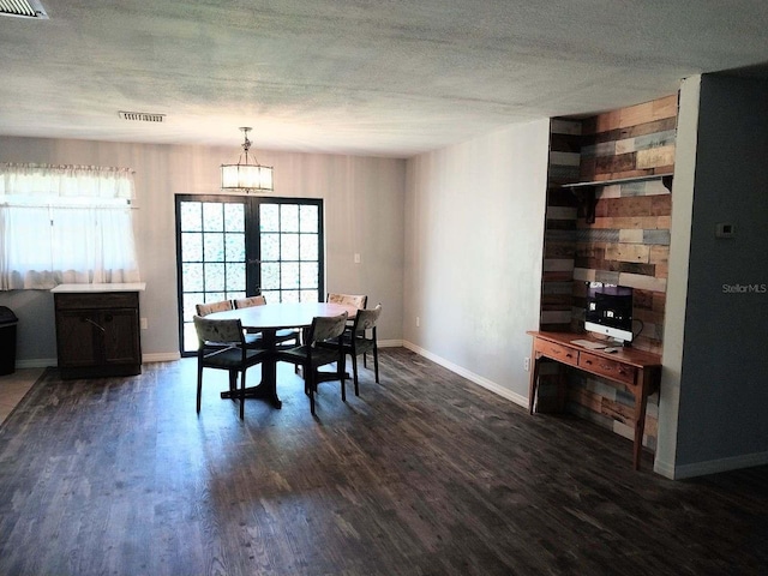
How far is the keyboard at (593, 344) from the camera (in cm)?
381.4
